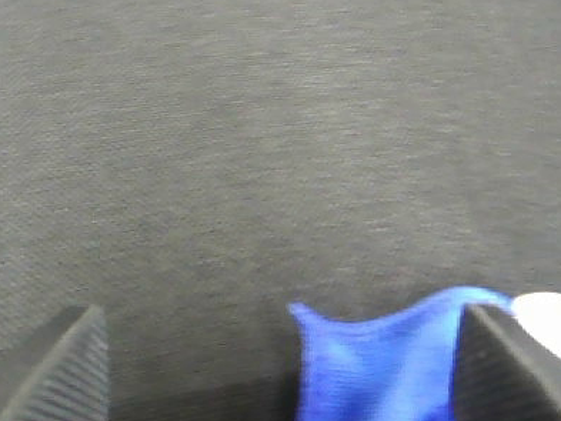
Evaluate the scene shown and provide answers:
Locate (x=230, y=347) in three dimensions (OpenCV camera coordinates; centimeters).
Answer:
(-1.3, 3.7, 19.2)

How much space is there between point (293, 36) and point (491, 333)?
0.16 m

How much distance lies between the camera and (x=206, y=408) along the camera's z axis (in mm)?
181

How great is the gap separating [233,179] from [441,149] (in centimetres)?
7.0

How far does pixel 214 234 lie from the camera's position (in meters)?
0.21

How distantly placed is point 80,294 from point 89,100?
65 mm

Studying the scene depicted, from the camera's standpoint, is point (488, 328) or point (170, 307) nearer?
point (488, 328)

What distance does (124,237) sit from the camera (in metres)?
0.21

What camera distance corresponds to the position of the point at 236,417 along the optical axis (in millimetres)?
180

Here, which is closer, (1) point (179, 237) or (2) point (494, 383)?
(2) point (494, 383)

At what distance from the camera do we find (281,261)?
211 millimetres

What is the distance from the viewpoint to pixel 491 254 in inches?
8.50

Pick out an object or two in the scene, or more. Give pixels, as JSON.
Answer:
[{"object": "tag", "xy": [548, 323]}]

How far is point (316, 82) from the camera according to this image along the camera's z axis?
241 millimetres

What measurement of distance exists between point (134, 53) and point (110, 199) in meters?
0.05

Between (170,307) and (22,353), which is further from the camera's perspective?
(170,307)

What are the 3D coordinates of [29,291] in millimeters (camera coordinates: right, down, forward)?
(-70, 22, 198)

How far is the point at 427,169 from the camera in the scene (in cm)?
23.2
